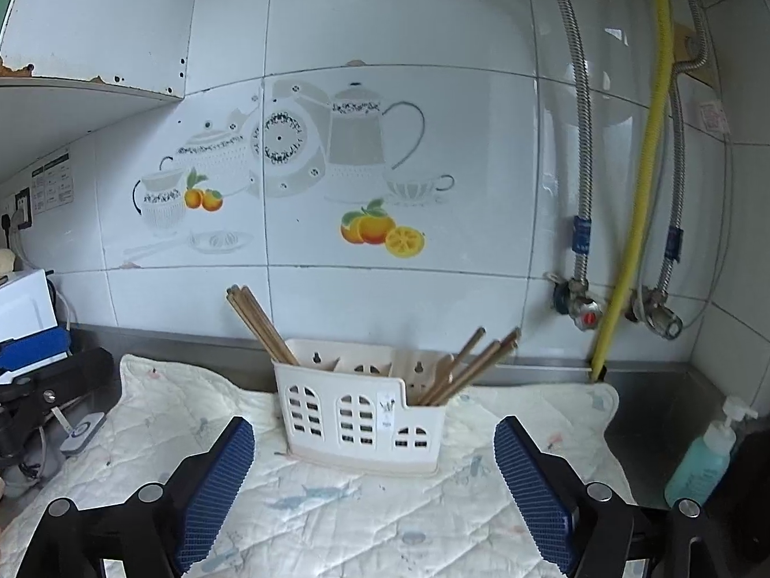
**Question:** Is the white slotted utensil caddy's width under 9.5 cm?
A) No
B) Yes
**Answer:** A

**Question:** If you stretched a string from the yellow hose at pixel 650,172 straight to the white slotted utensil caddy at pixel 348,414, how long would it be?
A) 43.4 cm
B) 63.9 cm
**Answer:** A

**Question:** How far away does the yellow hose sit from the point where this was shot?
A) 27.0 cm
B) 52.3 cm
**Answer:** A

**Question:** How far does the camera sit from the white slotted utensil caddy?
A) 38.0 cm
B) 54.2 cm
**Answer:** A

